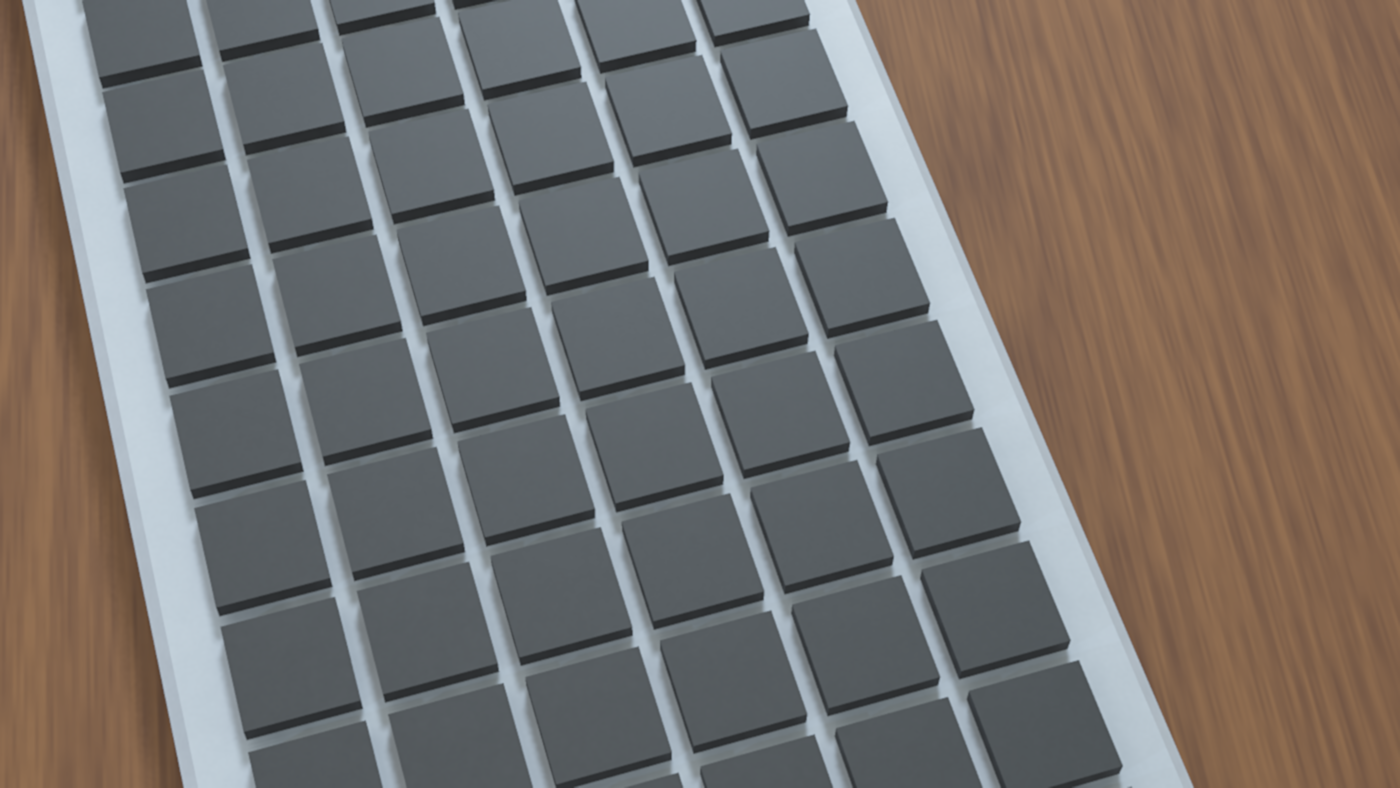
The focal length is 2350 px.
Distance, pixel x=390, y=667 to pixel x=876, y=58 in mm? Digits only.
129
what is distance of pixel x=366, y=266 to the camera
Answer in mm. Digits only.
351
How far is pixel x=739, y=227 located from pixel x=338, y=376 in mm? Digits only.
64
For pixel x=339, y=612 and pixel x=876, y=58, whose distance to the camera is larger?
pixel x=876, y=58
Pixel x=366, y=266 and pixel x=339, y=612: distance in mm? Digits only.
55
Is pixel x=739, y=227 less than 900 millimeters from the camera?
Yes.
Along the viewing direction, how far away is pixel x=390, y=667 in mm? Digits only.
319
